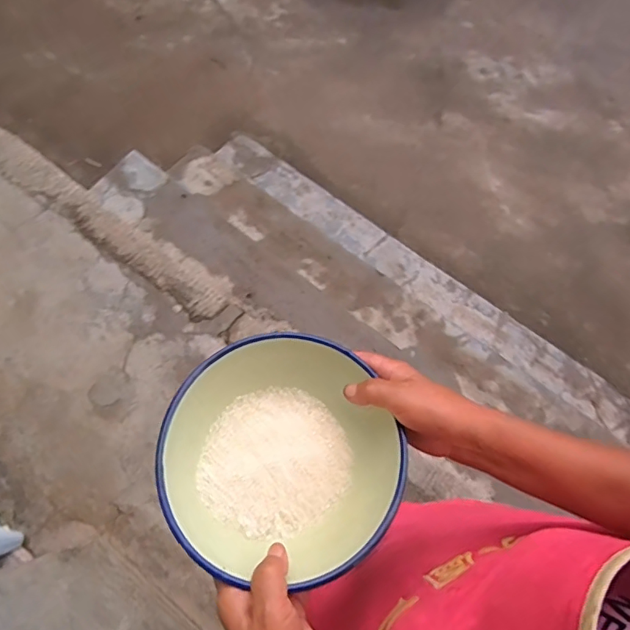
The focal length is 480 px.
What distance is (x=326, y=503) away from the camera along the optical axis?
412 mm

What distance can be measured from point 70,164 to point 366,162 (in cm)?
139.7

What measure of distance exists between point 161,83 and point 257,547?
8.334 ft

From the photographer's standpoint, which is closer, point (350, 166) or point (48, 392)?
point (48, 392)

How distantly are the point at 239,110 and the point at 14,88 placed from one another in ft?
3.471

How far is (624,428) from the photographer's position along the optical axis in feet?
6.156

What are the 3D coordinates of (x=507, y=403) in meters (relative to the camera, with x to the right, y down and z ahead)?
(0.684, 0.315, 1.705)

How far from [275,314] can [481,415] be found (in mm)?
1200

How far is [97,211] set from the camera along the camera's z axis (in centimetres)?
145.1

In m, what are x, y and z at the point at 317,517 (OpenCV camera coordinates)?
(0.002, 0.172, 0.408)

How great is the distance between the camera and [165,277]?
1.390 meters

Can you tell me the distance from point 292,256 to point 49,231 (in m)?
0.838

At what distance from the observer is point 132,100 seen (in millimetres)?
2333

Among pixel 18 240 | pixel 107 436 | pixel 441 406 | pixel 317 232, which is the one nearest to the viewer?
pixel 441 406

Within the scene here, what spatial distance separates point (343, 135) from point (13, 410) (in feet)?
5.801

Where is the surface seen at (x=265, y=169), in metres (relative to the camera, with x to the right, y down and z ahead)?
(-0.229, -0.678, 2.234)

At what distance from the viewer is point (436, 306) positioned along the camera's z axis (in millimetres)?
2025

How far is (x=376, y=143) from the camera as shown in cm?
225.6

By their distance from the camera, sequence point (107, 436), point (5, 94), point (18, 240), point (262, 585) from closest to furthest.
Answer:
point (262, 585) → point (107, 436) → point (18, 240) → point (5, 94)

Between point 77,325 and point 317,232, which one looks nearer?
point 77,325

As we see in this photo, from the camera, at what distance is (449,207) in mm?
2258

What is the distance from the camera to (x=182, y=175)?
1.952m
